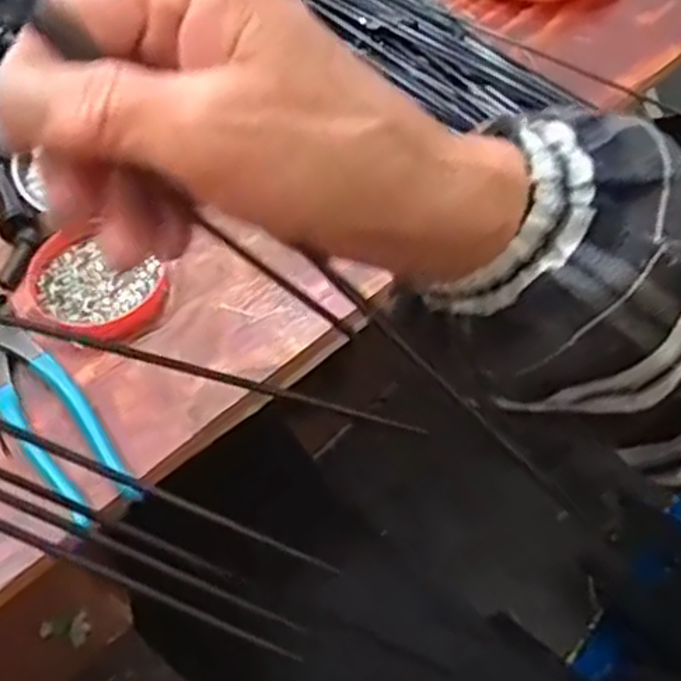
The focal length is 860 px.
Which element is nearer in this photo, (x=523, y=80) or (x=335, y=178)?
(x=335, y=178)

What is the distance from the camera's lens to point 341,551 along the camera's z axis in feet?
1.926

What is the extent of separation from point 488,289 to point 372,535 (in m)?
0.361

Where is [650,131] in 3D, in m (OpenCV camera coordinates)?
(0.091, -0.061, 0.248)

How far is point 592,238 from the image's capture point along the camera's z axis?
24.5 centimetres

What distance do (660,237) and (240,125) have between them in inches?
4.78

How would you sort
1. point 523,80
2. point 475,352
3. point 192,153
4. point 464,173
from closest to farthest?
point 192,153, point 464,173, point 475,352, point 523,80

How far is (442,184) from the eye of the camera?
221 mm

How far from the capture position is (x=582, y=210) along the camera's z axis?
24.6 cm

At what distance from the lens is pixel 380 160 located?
8.18 inches

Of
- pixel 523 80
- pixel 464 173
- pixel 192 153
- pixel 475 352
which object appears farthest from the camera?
pixel 523 80

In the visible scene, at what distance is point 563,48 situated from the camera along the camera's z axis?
633 millimetres

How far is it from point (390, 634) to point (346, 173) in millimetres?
443

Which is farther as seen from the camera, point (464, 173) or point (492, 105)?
point (492, 105)

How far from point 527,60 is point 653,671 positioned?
2.711ft

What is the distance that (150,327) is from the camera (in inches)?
19.59

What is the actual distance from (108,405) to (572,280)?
0.302 meters

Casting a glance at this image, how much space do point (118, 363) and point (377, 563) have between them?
0.226 meters

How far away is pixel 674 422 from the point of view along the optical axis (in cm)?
31.4

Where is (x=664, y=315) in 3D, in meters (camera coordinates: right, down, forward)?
(0.092, -0.007, 0.245)

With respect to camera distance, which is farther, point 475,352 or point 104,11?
point 475,352

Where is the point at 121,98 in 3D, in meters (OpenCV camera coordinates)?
(-0.052, -0.058, 0.198)

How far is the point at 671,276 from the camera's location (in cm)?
23.9
